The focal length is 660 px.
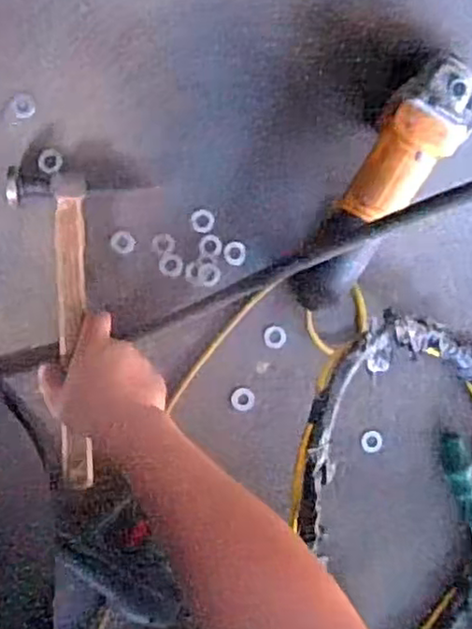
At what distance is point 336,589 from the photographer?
0.426 m

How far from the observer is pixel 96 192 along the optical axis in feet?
2.181

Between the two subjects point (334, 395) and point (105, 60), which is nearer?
point (334, 395)

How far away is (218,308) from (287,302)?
0.075m

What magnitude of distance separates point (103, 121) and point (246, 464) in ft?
1.247

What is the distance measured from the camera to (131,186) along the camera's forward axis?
67.2cm

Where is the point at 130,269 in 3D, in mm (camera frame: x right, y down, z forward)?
(-107, -44, 676)

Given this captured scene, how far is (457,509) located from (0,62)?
0.657m

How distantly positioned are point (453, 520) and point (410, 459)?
81 mm

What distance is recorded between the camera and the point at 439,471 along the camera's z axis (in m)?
0.713

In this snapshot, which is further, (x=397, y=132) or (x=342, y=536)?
(x=342, y=536)

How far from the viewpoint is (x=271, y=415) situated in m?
0.703

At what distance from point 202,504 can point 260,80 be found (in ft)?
1.462

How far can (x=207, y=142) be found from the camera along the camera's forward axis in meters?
0.699

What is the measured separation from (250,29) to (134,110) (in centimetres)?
14.6

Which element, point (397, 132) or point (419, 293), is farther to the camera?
point (419, 293)

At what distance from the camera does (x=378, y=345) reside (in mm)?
624

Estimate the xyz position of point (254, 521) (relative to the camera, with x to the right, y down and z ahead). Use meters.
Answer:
(0.014, 0.151, 0.470)

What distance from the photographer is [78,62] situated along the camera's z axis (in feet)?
2.214

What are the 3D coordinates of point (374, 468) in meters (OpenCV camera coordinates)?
(0.152, 0.170, 0.715)

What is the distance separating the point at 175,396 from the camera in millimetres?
683
